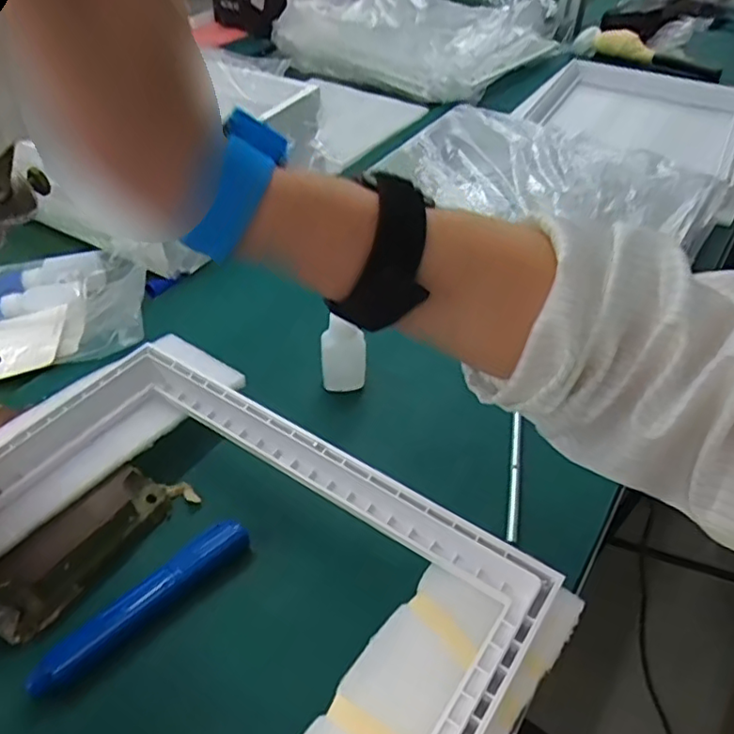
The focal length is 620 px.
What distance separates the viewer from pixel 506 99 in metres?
1.11

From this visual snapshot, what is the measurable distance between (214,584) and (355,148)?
2.696 ft

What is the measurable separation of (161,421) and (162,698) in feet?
0.59

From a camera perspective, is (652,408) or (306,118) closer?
(652,408)

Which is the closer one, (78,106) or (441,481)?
(78,106)

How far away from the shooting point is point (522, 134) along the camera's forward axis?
697mm

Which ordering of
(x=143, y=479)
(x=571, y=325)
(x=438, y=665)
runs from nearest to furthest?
1. (x=571, y=325)
2. (x=438, y=665)
3. (x=143, y=479)

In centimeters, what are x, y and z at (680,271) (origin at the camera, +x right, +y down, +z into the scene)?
(13.6, -4.1, 27.2)

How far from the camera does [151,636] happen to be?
36.3 cm

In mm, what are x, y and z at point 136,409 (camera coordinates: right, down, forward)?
(-162, 31, 431)

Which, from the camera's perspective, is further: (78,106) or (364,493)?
(364,493)

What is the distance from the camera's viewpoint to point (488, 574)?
34.5 centimetres

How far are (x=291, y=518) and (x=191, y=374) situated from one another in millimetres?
121

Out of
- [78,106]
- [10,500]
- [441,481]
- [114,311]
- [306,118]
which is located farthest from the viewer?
[306,118]

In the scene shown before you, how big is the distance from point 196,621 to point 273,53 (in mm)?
909

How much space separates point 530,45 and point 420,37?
6.31 inches

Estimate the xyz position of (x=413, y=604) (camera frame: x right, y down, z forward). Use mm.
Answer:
(26, 134, 339)

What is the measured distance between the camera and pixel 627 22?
893mm

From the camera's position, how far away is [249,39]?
42.12 inches

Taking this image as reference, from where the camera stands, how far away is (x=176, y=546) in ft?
1.36

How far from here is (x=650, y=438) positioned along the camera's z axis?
10.42 inches

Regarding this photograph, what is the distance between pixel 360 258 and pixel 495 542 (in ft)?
0.58

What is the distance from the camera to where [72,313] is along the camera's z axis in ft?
1.84
